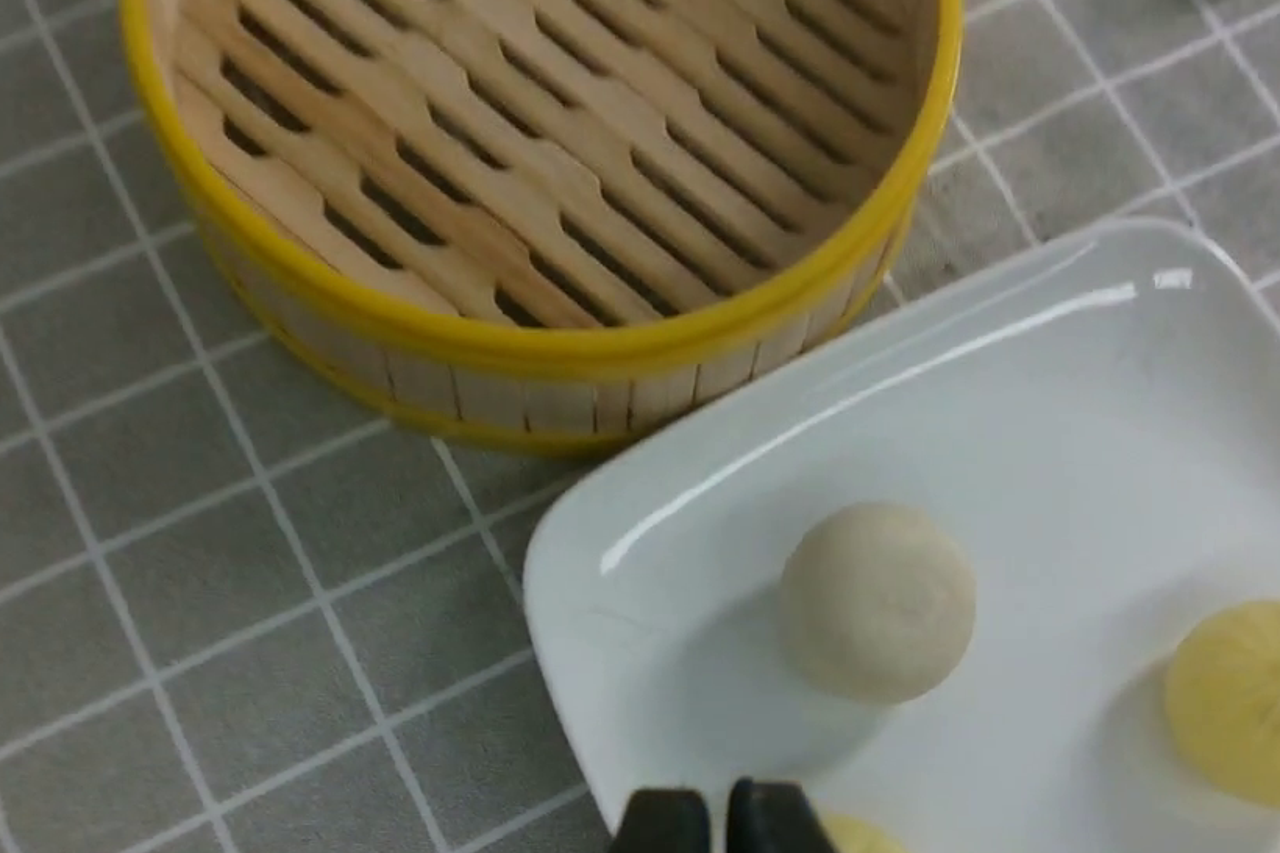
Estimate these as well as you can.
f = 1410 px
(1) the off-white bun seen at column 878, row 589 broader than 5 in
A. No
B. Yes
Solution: A
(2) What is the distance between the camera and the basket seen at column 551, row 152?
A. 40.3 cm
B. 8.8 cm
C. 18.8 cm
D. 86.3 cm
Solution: A
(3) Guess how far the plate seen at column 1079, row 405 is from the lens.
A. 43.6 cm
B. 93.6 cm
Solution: A
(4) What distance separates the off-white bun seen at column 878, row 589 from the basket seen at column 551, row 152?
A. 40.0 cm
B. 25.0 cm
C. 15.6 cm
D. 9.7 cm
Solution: C
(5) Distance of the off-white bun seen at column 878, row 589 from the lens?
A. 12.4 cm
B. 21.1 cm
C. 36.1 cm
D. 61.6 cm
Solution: C
